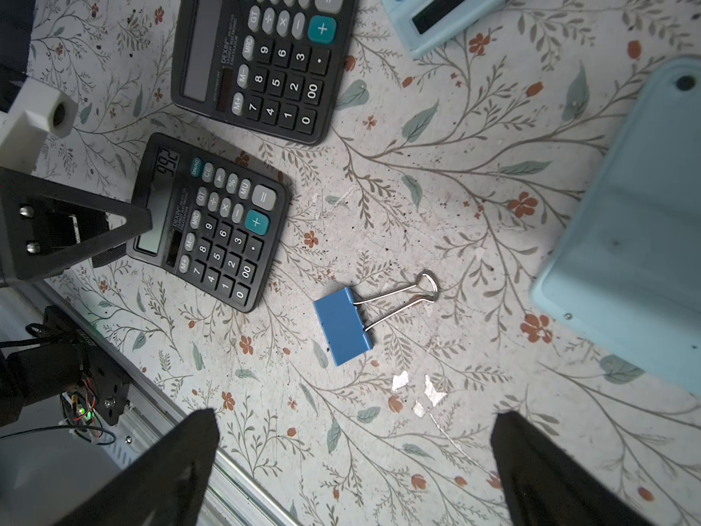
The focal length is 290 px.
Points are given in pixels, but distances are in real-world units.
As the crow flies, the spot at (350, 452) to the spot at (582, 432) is 6.7 inches.
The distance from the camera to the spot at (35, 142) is 8.8 inches.
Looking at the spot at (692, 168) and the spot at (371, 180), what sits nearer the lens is the spot at (692, 168).
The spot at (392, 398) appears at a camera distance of 9.4 inches.
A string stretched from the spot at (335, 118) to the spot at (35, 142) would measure 8.9 inches.
